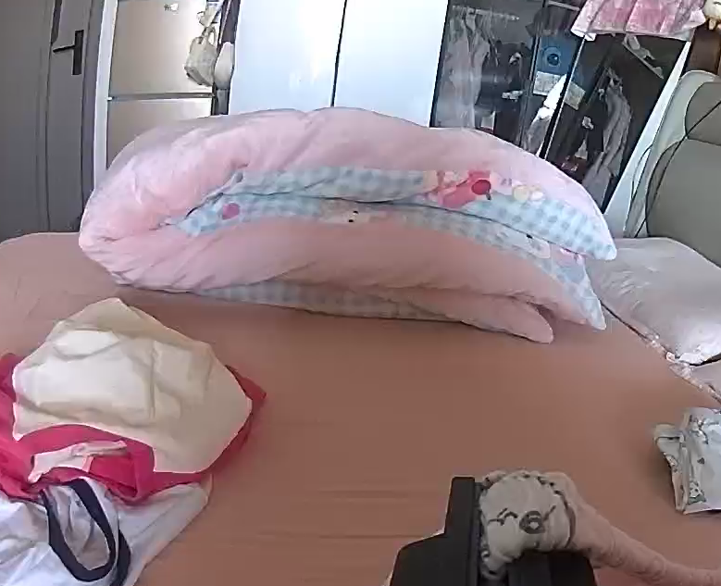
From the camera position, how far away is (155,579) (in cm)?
46.1

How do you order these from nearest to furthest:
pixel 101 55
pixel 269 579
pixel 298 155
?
1. pixel 269 579
2. pixel 298 155
3. pixel 101 55

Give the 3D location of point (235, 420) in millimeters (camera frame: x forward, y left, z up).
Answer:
(657, 152, -147)

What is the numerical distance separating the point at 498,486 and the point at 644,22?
2394 mm

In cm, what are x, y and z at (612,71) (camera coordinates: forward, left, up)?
(229.3, -109.8, 104.4)

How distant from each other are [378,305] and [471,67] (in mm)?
1775

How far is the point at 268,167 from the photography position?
960mm

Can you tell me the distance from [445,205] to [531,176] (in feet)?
0.580

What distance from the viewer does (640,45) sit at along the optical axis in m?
2.008

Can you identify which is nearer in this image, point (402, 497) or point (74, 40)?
point (402, 497)

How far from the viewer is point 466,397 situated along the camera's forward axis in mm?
795

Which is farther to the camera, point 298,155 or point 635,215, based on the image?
point 635,215

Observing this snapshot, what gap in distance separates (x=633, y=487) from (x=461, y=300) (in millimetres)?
484

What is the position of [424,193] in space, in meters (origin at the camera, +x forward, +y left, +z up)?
(0.991, -0.109, 0.176)

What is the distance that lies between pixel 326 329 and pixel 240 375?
207 millimetres

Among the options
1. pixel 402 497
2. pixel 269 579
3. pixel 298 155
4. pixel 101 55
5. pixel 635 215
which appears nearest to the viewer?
pixel 269 579

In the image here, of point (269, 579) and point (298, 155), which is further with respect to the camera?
point (298, 155)

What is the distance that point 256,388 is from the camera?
0.777m

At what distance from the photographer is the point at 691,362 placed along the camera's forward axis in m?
0.957

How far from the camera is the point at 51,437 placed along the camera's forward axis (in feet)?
1.685

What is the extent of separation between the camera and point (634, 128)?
2282 mm

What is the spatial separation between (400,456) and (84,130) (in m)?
2.454

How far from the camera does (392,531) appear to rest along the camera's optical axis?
543 mm
